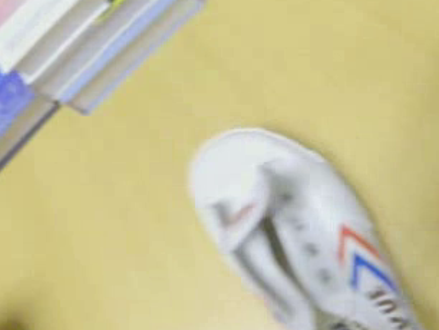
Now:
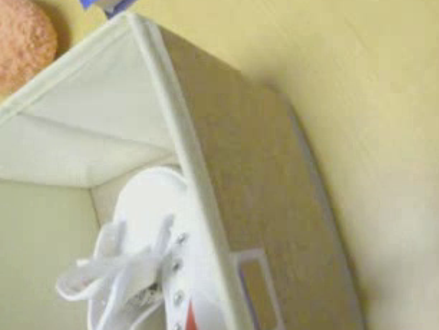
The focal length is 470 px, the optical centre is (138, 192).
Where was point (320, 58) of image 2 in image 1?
[55, 304]
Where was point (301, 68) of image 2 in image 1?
[44, 311]
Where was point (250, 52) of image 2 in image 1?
[8, 300]
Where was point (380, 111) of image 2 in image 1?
out of view
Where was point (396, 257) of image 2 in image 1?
out of view
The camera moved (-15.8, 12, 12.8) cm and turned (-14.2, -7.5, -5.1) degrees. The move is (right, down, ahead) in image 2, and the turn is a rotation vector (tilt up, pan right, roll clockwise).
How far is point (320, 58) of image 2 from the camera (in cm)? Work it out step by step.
Same point in image 1: (55, 304)
Lens distortion: too large to triangulate
Estimated depth ≈ 31.4 cm
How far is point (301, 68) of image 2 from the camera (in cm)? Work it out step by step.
Same point in image 1: (44, 311)
Lens distortion: too large to triangulate
Estimated depth ≈ 32.3 cm
